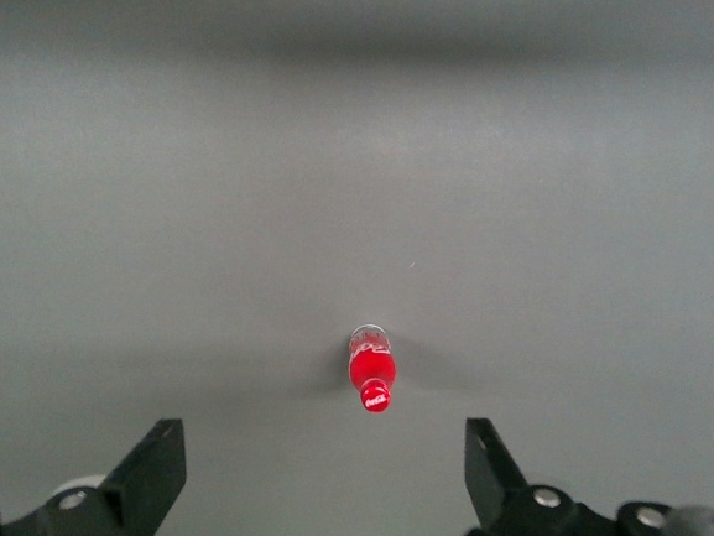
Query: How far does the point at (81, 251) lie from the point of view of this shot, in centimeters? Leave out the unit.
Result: 62
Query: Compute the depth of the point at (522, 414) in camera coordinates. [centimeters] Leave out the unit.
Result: 66
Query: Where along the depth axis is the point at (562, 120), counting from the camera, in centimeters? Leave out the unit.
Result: 60
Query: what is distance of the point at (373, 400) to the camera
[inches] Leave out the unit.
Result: 20
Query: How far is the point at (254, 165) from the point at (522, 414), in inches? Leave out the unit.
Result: 19
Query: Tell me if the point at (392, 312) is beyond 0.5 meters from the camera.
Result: yep
